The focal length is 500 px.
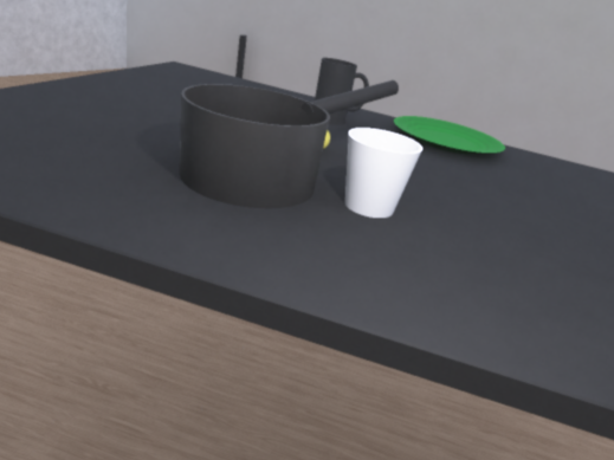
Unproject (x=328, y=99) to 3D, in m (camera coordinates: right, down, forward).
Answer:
(0.028, -0.170, 0.654)

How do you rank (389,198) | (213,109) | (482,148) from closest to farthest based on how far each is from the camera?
(389,198) < (213,109) < (482,148)

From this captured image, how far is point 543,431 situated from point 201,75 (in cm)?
129.9

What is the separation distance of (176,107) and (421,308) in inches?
23.82

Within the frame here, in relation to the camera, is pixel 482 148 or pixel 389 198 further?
pixel 482 148

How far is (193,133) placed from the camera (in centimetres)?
54.0

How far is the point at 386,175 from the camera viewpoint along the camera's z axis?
55.6cm

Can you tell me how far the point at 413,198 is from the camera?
67.0cm

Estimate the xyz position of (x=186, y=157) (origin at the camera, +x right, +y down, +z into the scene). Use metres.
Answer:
(-0.133, -0.080, 0.564)

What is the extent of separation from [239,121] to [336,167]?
0.247 m

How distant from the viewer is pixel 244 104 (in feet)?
2.175

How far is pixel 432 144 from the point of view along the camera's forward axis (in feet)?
3.027

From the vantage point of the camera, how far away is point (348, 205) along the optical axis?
0.600m

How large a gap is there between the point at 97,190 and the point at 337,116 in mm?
528

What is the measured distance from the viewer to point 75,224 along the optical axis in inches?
18.09

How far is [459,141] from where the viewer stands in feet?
3.267

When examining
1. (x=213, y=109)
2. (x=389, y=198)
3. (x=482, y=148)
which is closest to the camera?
(x=389, y=198)

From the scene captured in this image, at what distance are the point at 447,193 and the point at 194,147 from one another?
14.41 inches

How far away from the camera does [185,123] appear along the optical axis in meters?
0.552

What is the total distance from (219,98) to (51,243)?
0.287 meters

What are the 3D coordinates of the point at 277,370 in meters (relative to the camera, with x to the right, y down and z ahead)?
(-0.082, 0.398, 1.409)

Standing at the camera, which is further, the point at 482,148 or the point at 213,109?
the point at 482,148
